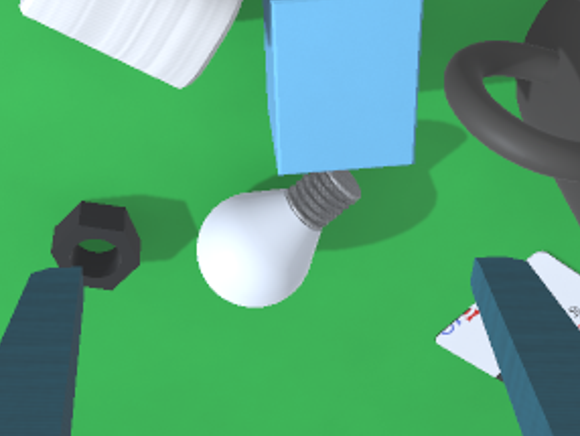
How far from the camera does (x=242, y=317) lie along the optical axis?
36.7 cm

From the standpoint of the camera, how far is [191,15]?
244mm

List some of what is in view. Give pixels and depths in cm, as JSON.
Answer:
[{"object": "bulb", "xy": [270, 236], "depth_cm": 30.6}, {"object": "block", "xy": [341, 51], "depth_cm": 26.1}, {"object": "nut", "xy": [98, 226], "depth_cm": 32.0}]

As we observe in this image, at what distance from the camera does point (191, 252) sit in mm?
346

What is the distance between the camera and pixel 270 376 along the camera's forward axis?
387 millimetres

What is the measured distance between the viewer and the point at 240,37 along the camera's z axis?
29.8 cm

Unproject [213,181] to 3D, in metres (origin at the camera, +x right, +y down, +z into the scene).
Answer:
(-0.025, -0.012, 0.329)

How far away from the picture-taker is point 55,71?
0.298 metres

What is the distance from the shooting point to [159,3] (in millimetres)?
241

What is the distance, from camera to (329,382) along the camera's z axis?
1.285ft

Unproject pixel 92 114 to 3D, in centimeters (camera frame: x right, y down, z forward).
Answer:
(-6.2, -3.2, 30.9)
